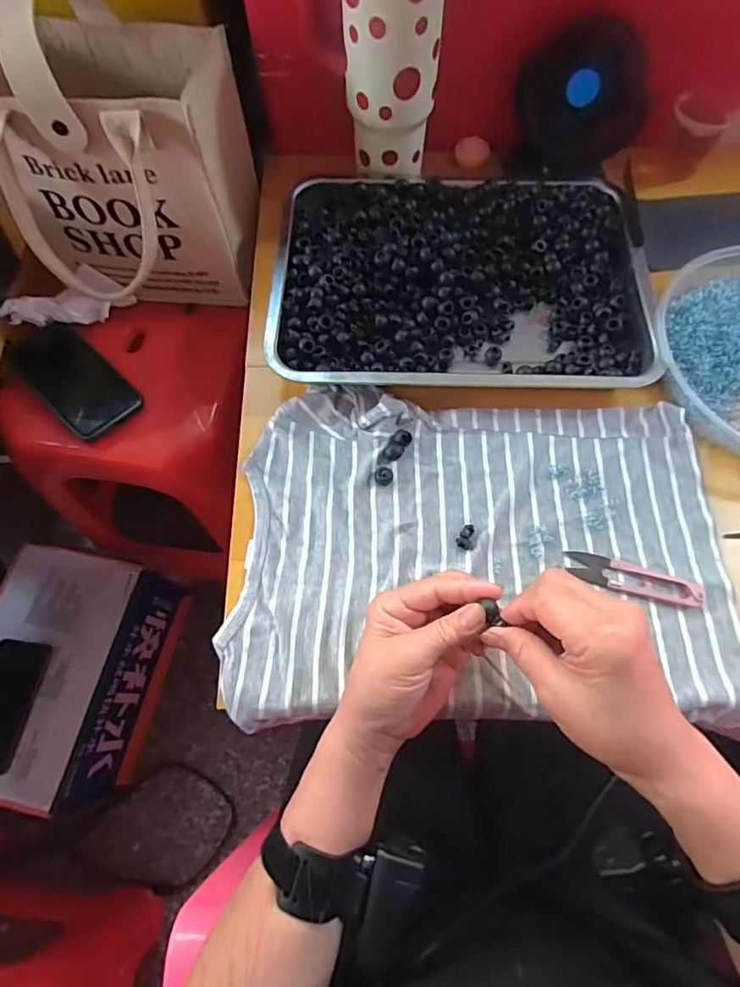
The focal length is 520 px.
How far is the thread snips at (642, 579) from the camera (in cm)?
40.2
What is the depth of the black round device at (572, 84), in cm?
49.3
